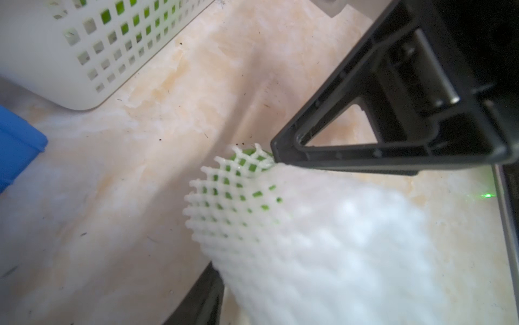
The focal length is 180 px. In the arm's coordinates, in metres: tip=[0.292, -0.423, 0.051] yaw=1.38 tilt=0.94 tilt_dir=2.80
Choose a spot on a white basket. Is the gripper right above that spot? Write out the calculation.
White basket: pixel (74, 46)
Going straight down, the gripper lands at: (251, 261)
Gap right in the image ≈ -0.107 m
Gap up in the image ≈ 0.096 m
Image right, in the arm's axes = (cos(yaw), sin(yaw)) = (cos(1.38), sin(1.38)) = (0.190, 0.982)
Image up, in the arm's axes = (-sin(yaw), cos(yaw)) = (-0.982, 0.190)
Move = gap right · image right + gap up · image up = -0.107 · (0.190, 0.982) + 0.096 · (-0.982, 0.190) = (-0.115, -0.087) m
Target = tip + move = (0.292, -0.423) + (-0.115, -0.087) = (0.177, -0.510) m
Length of the move = √((-0.115)² + (-0.087)²) = 0.144 m
Lined up (within 0.02 m)? 0.144 ≥ 0.02, so no
